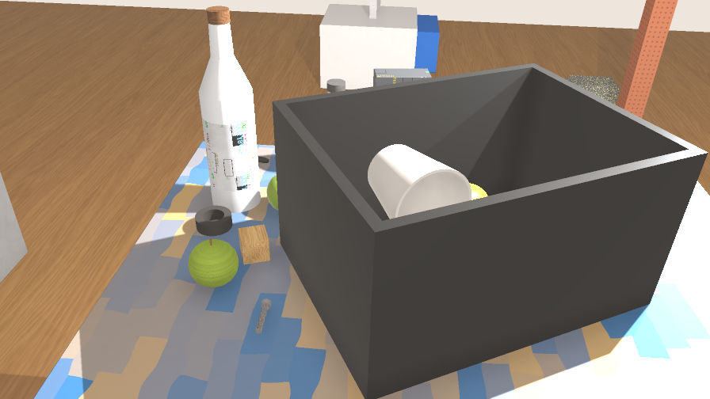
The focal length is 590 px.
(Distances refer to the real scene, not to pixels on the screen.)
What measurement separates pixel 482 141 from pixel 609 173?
1.009ft

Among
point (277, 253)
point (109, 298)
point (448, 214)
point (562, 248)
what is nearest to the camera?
point (448, 214)

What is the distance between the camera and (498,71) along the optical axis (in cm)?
84.3

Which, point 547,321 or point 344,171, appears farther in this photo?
point 344,171

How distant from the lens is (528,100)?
0.886 meters

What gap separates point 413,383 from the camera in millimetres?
642

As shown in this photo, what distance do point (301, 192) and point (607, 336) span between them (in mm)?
405

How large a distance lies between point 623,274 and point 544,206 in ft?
0.645

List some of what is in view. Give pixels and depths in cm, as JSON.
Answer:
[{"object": "bolt", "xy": [263, 313], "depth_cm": 72.1}, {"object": "cube", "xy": [253, 244], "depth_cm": 80.1}, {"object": "bottle", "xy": [228, 121], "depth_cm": 83.8}]

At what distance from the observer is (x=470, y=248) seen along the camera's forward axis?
56.8 centimetres

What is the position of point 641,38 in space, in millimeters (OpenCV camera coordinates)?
(1158, -652, 2405)

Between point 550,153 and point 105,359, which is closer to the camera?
point 105,359

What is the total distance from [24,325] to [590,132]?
6.362 feet

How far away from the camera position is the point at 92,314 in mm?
727

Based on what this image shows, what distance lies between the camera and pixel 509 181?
0.965 meters

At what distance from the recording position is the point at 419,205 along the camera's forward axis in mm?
674

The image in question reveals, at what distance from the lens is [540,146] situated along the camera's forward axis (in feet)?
2.891

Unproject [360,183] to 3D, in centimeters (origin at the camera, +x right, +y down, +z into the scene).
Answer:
(0.7, -2.3, 84.2)
